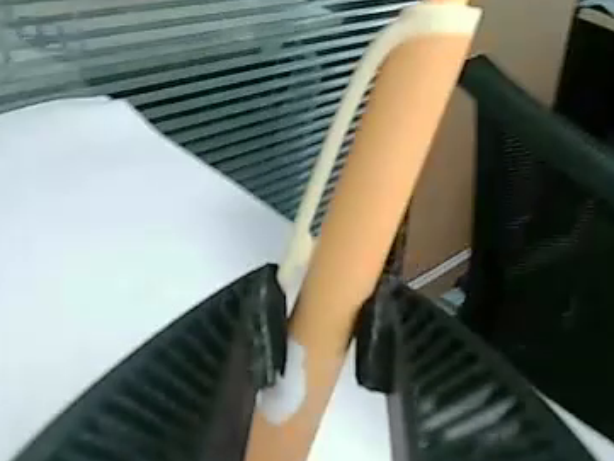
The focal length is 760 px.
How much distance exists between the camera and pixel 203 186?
27.64 inches

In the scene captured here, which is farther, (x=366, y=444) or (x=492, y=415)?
(x=366, y=444)

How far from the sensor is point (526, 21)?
51.24 inches

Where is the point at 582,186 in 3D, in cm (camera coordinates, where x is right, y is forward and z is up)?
(18.0, 49.2, 2.9)

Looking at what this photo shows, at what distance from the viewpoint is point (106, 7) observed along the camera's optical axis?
31.90 inches

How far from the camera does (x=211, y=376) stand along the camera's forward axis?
10.6 cm

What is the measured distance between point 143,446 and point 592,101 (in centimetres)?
164.5

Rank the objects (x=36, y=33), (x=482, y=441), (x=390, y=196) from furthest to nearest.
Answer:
(x=36, y=33) → (x=390, y=196) → (x=482, y=441)

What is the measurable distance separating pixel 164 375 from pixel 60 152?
2.111 ft

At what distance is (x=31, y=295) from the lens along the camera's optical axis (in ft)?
1.819

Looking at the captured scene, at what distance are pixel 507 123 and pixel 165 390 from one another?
0.458 m

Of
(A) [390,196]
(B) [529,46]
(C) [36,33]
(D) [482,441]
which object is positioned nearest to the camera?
(D) [482,441]

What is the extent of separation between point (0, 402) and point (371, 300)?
40.1 cm

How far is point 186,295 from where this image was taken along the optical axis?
580 millimetres

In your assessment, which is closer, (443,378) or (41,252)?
(443,378)

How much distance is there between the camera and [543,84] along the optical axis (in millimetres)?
1439

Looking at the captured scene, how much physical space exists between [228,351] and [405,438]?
0.097 ft

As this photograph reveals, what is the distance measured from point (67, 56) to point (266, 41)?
287 millimetres

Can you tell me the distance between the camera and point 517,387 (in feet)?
0.344

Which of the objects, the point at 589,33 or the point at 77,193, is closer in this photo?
the point at 77,193

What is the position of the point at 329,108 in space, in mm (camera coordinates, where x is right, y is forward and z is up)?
(33, 1156, 186)

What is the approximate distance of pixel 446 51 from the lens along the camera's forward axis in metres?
0.125

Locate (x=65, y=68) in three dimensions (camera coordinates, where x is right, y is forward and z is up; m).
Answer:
(-0.252, 0.808, 0.169)
